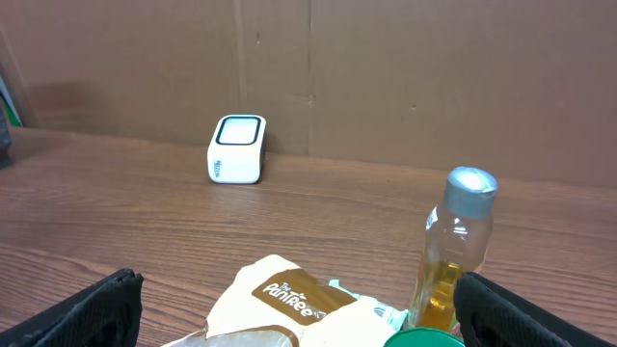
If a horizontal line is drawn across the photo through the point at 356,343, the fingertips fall above it.
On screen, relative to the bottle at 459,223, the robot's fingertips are lower.
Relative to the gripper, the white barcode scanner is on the left.
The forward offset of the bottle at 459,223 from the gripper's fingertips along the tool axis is 0.105 meters.
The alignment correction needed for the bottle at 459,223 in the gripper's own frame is 0.103 meters right and 0.047 meters down.
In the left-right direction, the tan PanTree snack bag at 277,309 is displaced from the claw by 0.022 meters left.
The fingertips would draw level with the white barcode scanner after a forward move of 0.418 meters.
